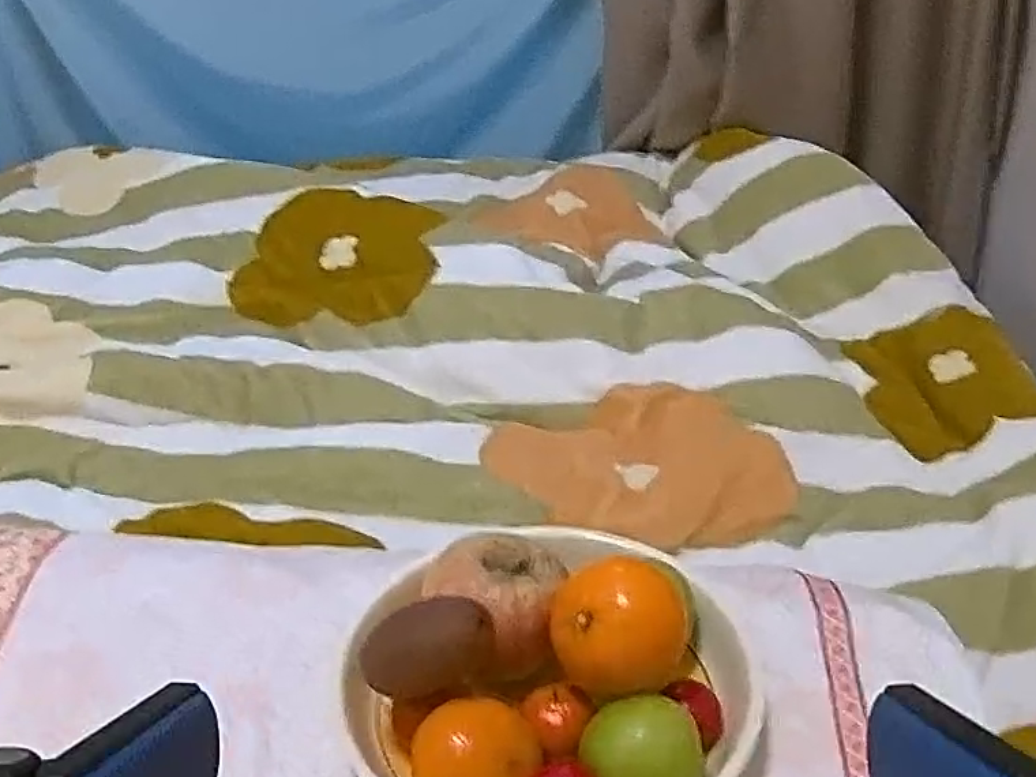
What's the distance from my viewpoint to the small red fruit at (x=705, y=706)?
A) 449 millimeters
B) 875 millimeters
A

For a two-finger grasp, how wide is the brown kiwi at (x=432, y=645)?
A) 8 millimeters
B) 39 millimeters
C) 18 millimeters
B

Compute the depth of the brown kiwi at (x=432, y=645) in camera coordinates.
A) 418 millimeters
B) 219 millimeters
A

